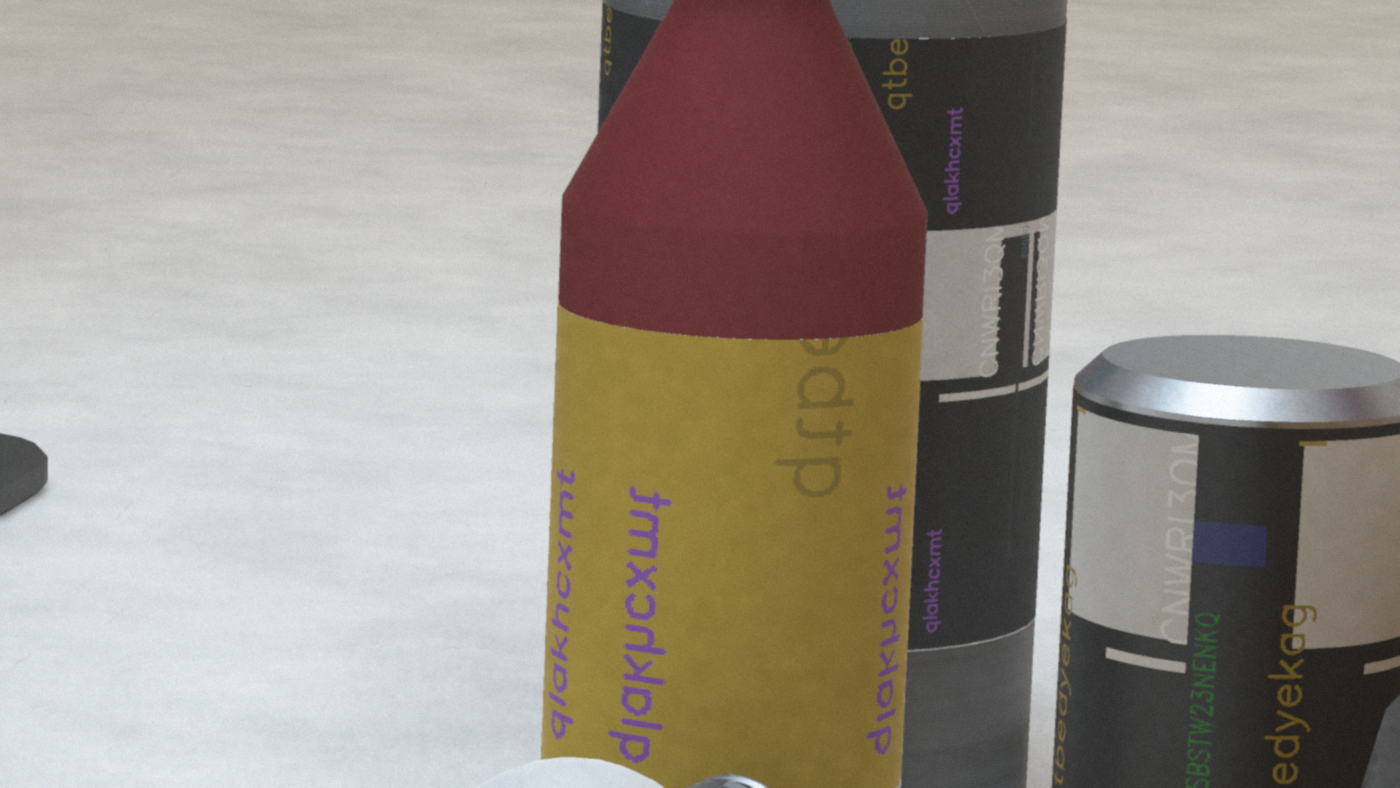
How distant is the spot at (1050, 699) from the spot at (1304, 97) in cm? Number only. 102.9
What's the z-distance of the spot at (612, 35) from the camera in cm? Number only. 108.4
camera to the spot at (618, 56) distance pls
Answer in cm. Number only. 108.1
Which is further into the scene, the spot at (1049, 85) or the spot at (1068, 102)? spot at (1068, 102)
What's the range from the camera to the spot at (638, 478) in cm? Number only. 99.9
What distance is the spot at (1050, 699) from the camera at in cm? Number only. 121.9
How far are the spot at (1068, 102) and the spot at (618, 56) from each other in cm? Number only. 110.7
Please tell me the depth of the spot at (1304, 97) as seen from the camera. Answer in cm. Number only. 221.9
